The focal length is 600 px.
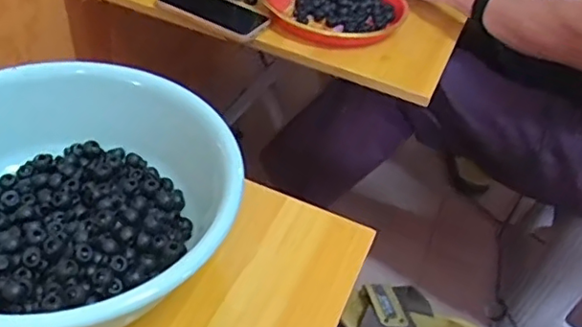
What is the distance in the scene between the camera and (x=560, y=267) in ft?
3.211

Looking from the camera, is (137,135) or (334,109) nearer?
(137,135)

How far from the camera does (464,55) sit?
92.4cm

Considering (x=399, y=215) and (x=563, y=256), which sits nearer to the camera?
(x=563, y=256)

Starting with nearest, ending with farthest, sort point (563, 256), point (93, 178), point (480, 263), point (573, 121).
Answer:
point (93, 178), point (573, 121), point (563, 256), point (480, 263)

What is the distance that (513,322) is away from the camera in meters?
1.058

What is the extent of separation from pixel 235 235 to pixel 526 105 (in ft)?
1.713

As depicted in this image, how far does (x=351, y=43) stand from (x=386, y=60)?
5.4 cm

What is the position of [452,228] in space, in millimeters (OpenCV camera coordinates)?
(338, 137, 1304)

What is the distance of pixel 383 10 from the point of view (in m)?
0.916

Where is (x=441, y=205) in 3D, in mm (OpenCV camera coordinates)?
(326, 92, 1346)

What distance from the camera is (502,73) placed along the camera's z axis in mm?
922

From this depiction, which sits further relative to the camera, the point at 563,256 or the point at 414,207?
the point at 414,207

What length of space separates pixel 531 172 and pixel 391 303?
1.097 feet

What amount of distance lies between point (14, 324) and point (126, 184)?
0.211 m

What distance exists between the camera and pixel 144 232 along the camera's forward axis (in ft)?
1.700

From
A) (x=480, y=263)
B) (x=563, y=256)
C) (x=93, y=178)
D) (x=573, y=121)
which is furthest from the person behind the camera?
(x=480, y=263)

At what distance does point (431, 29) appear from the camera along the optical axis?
0.929m

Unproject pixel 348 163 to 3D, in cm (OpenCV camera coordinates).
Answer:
(10.1, 0.0, 107.4)

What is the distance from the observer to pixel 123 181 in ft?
1.888

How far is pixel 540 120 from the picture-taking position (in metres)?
0.850

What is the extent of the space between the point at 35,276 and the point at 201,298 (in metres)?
0.168

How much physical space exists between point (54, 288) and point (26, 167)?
16.9 cm
